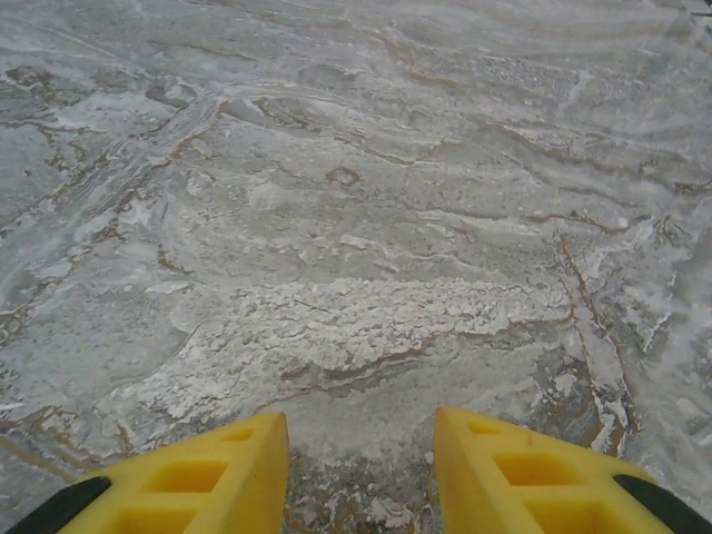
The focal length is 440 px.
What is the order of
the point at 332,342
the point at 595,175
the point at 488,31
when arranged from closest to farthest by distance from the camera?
the point at 332,342 → the point at 595,175 → the point at 488,31

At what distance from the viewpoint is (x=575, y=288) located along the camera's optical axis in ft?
0.548

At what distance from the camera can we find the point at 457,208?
18.7 cm

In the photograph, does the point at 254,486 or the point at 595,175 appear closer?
the point at 254,486

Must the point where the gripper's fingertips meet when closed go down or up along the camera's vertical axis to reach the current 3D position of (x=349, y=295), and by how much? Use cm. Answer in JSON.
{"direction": "up", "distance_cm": 2.5}

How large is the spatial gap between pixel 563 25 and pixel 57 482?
1.159ft

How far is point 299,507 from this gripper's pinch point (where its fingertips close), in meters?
0.045

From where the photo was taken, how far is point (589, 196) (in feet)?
0.642

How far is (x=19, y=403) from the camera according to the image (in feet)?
0.433

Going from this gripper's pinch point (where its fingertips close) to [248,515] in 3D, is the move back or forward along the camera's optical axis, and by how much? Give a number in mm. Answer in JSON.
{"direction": "back", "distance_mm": 28}

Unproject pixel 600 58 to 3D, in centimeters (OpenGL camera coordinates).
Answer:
(14.9, 12.9, -26.4)

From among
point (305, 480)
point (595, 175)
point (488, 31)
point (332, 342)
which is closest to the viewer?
point (305, 480)

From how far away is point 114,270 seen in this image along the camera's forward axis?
0.525 ft

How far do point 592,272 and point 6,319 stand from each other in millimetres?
216

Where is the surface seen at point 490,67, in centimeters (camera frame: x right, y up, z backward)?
(7.7, 11.6, -25.1)

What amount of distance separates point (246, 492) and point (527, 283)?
13.4 cm

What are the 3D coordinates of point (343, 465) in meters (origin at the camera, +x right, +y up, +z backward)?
(-0.004, -0.058, -0.127)

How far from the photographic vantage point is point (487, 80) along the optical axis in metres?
0.243

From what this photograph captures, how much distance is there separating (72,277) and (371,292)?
0.109 meters

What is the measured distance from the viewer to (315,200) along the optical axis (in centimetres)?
18.5

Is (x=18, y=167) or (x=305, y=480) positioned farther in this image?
(x=18, y=167)

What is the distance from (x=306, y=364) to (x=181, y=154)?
117mm

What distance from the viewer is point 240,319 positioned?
152 mm

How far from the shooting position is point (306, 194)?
18.6 cm

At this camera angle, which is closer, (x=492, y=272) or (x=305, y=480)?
(x=305, y=480)

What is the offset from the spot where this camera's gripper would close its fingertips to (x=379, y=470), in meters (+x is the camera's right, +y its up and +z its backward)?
(0.006, -0.024, -0.034)

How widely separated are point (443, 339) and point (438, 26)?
0.713 feet
